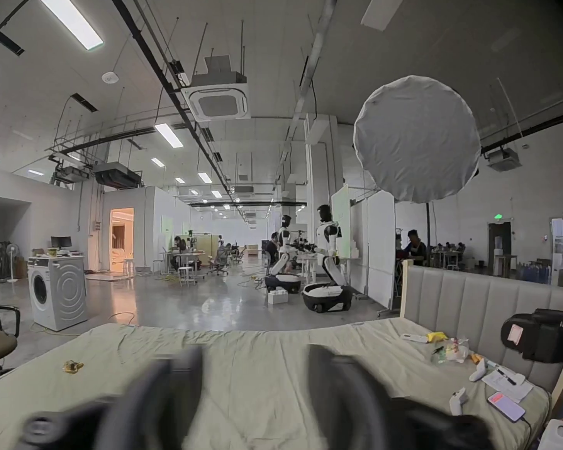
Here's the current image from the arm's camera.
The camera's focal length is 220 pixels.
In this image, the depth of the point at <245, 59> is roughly 432.7 cm.
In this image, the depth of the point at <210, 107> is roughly 328.9 cm.
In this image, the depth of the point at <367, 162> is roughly 139.4 cm.
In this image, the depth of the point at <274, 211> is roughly 824.3 cm.
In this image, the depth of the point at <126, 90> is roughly 429.9 cm.
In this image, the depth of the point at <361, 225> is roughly 409.2 cm.
